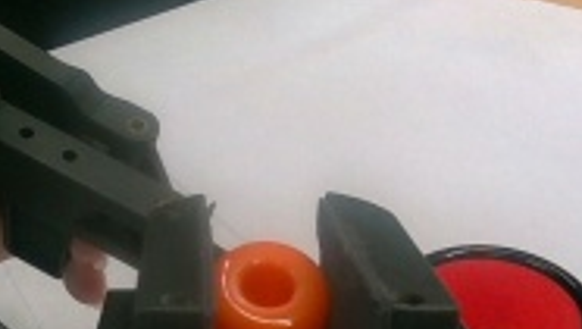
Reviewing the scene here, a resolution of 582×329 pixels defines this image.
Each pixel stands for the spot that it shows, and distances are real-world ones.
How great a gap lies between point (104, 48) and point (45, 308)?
279 millimetres

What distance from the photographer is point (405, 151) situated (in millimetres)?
342

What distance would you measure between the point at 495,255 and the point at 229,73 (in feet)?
0.779

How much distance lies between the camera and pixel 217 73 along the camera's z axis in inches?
17.37

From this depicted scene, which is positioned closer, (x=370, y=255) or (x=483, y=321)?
(x=370, y=255)

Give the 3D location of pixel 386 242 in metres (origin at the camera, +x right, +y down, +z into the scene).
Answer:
(0.012, 0.010, 0.086)

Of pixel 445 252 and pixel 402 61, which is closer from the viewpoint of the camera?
pixel 445 252

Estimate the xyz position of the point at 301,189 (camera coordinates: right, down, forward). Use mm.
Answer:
(4, 12, 321)

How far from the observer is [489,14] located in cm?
47.8

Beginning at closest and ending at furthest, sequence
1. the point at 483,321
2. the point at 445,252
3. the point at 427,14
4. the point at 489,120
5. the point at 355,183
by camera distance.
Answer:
the point at 483,321
the point at 445,252
the point at 355,183
the point at 489,120
the point at 427,14

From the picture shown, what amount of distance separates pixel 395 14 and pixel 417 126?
15.8 cm

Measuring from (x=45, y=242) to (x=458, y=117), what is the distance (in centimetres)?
24.9

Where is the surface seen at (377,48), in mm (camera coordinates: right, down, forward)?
(53, -73, 451)

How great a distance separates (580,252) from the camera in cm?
26.9

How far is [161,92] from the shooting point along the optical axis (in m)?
0.426

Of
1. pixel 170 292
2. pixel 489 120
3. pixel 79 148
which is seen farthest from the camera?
pixel 489 120

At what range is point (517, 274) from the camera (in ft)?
0.798

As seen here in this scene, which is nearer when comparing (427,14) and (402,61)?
(402,61)

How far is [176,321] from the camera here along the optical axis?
2.79 inches

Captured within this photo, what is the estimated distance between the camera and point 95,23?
60.2 cm

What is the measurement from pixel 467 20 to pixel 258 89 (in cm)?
15.6

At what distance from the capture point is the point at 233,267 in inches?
3.61

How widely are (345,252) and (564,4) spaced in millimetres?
487
